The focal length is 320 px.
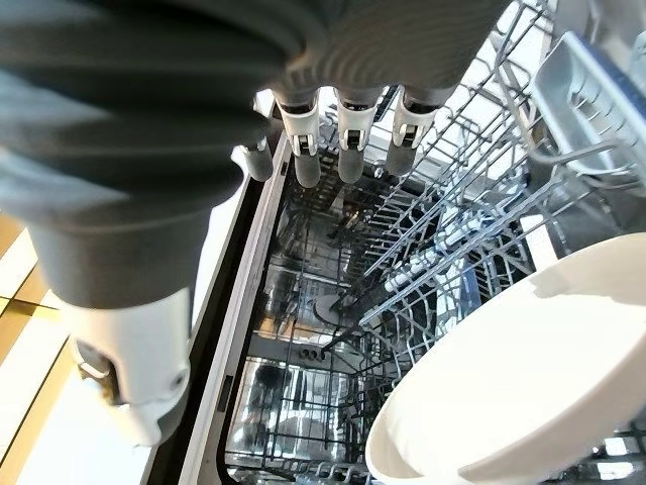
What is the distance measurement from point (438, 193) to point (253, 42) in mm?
478

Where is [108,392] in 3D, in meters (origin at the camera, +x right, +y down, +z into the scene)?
(-0.043, 0.029, 0.069)

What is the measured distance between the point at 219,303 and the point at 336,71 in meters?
0.329

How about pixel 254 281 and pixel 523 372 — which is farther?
pixel 254 281

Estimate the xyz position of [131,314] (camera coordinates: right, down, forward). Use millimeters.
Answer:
(-33, 11, 60)

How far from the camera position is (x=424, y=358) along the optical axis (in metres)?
0.267

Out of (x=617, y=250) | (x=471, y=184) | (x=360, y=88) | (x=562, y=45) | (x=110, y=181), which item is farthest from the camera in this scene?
(x=471, y=184)

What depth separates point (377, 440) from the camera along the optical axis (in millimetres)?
222

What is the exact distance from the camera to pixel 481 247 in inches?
13.15

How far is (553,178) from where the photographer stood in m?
0.236

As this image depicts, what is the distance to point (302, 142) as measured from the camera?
0.167m

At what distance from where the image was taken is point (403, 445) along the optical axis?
22.5 cm

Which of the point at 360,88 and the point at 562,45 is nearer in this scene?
the point at 360,88

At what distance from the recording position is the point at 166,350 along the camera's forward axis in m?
0.069

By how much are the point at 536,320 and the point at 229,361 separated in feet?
0.933

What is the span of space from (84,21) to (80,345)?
55 mm

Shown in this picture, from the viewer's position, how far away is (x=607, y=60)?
0.259 metres
